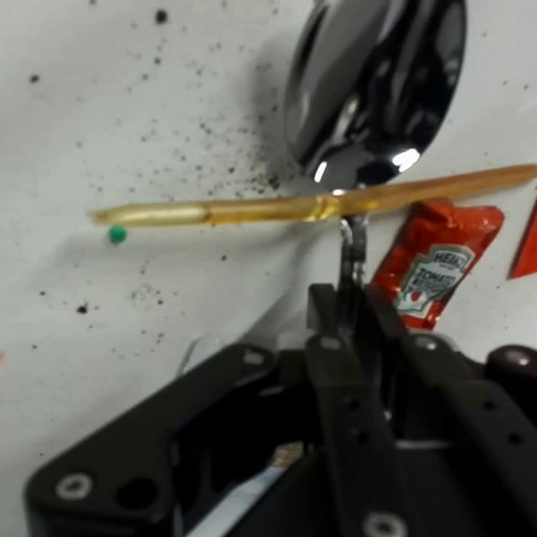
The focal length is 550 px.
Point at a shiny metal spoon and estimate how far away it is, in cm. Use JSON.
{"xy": [378, 54], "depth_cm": 12.3}
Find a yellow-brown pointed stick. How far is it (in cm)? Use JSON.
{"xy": [381, 198], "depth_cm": 15.5}
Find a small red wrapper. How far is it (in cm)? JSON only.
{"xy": [447, 233], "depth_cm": 18.5}
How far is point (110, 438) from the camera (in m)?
0.094
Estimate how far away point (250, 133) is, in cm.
14.2
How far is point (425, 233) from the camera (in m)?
0.185
